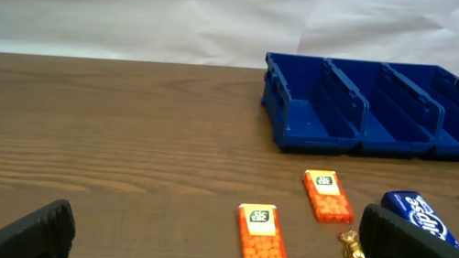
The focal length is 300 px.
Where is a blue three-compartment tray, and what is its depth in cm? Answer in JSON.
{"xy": [355, 105], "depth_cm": 37.7}
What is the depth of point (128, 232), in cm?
27.8
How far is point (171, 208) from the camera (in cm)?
30.7
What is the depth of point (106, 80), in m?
0.532
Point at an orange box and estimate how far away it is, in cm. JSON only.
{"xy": [263, 246], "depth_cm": 26.3}
